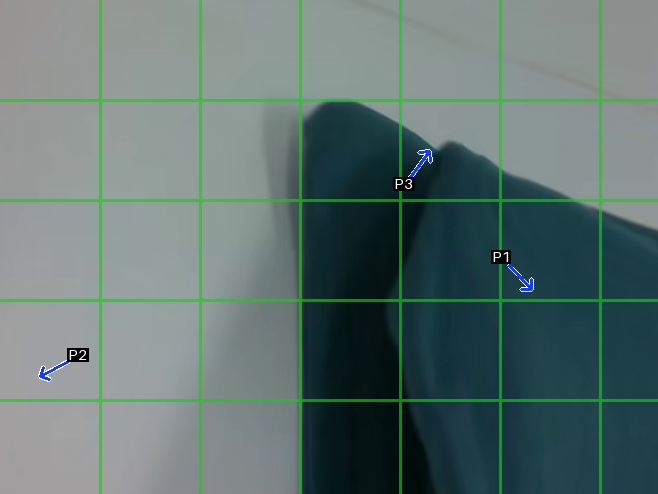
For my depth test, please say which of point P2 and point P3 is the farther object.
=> point P3
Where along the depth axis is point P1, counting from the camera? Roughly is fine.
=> about 33 cm
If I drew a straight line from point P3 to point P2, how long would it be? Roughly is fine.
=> about 18 cm
